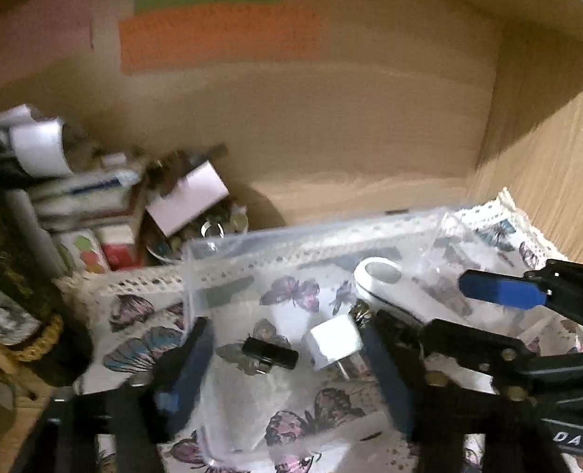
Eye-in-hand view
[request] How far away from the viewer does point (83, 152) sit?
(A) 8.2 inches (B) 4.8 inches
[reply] A
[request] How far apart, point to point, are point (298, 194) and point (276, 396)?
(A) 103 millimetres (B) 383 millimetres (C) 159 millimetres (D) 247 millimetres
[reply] D
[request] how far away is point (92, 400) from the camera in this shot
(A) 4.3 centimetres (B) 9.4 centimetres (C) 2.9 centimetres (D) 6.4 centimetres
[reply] D
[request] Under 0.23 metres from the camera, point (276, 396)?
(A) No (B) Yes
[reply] B
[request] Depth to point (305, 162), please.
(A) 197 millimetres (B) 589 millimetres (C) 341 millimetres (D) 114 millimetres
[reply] C
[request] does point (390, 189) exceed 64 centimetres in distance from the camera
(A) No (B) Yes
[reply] A
